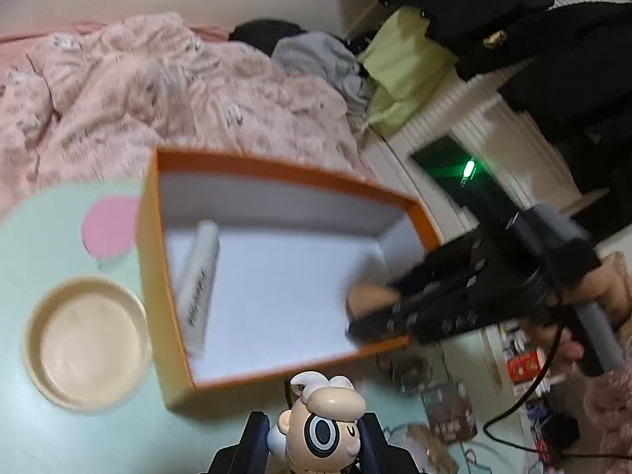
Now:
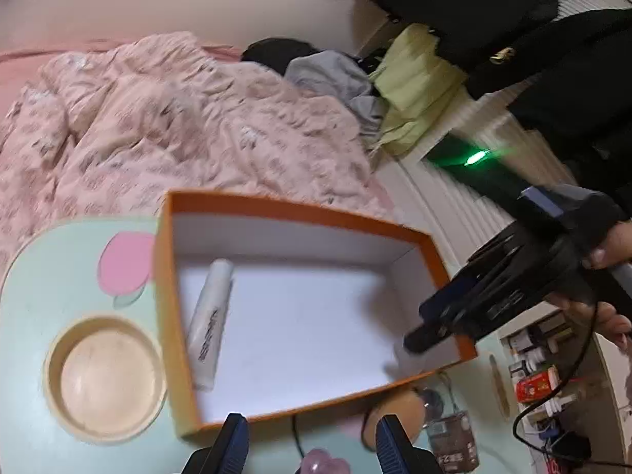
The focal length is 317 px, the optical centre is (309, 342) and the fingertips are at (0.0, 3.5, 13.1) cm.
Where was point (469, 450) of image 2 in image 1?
[467, 418]
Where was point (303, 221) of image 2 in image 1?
[292, 182]
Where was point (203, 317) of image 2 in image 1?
[191, 281]
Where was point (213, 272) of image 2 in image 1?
[200, 236]
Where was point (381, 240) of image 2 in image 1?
[371, 205]
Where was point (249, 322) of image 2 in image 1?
[238, 286]
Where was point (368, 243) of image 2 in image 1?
[357, 208]
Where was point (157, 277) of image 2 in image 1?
[141, 243]
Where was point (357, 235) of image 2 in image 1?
[346, 199]
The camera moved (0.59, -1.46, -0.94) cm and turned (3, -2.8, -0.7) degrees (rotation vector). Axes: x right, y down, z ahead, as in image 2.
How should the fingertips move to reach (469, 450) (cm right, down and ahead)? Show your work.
Same point in image 1: (467, 418)
Lens distortion: too large to triangulate
Depth by eye ≈ 24.7 cm
Right of the camera ≈ 14.4 cm
Down from the camera ≈ 9.7 cm
From the fingertips = (right, down, depth) − fingertips = (14.4, 9.7, 24.7) − (0.0, 3.5, 13.1) = (14.4, 6.2, 11.6) cm
Would the fingertips close on that exact spot? no
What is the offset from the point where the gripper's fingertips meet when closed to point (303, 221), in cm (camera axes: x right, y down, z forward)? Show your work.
Same point in image 1: (292, 182)
Lens distortion: too large to triangulate
Depth by eye ≈ 22.9 cm
Right of the camera ≈ -0.5 cm
Down from the camera ≈ -9.2 cm
From the fingertips = (right, down, depth) − fingertips = (-0.5, -9.2, 22.9) − (0.0, 3.5, 13.1) = (-0.5, -12.7, 9.8) cm
Would the fingertips close on that exact spot? no
